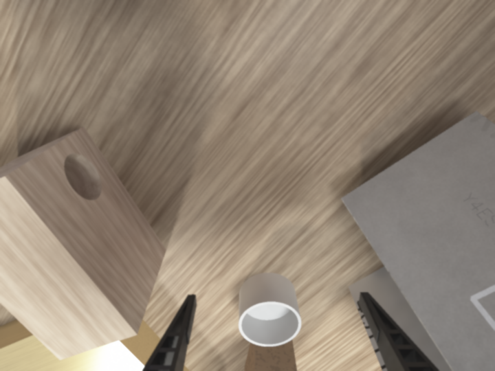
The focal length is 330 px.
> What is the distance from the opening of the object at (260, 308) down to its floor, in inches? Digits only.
0.7
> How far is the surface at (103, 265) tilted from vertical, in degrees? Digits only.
0
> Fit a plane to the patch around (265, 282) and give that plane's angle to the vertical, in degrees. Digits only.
0
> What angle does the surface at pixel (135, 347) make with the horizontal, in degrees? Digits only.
90
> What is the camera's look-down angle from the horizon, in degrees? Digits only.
64
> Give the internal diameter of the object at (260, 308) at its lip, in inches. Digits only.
1.3
